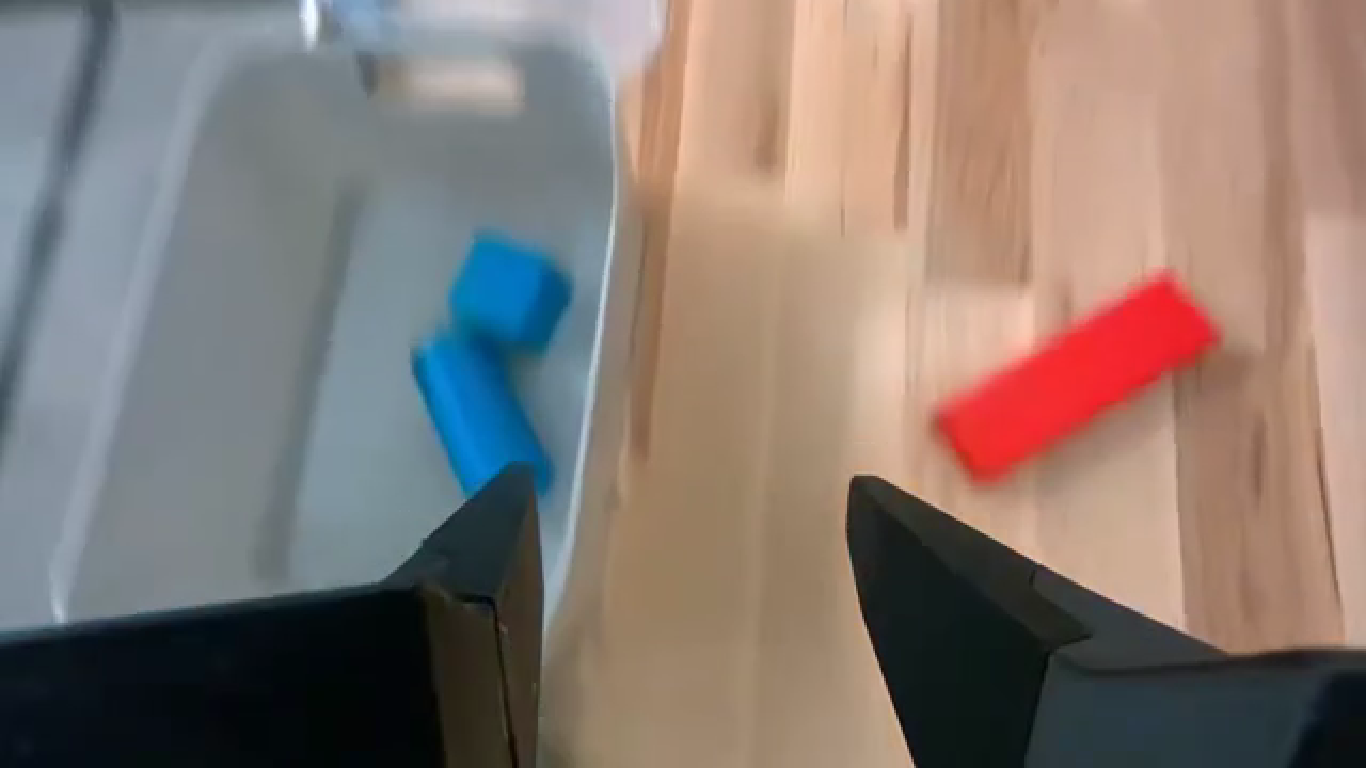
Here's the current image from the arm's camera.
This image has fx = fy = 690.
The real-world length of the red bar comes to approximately 0.092 m.
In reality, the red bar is 0.030 m wide.
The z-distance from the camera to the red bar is 0.223 m.
